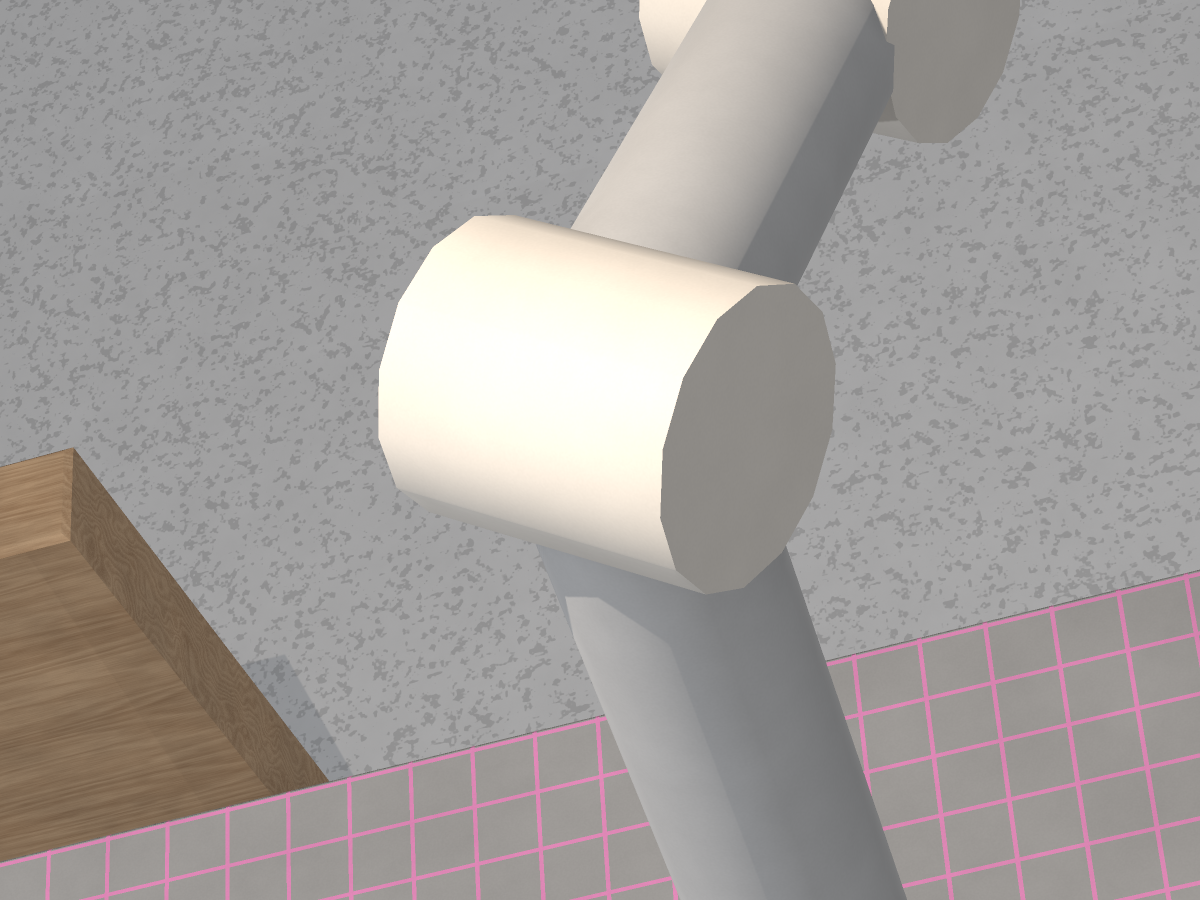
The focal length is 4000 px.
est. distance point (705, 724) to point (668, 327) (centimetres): 14
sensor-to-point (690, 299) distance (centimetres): 102
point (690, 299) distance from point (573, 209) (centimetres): 202
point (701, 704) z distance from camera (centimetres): 110
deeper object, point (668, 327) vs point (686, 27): point (686, 27)
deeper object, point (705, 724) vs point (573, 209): point (573, 209)
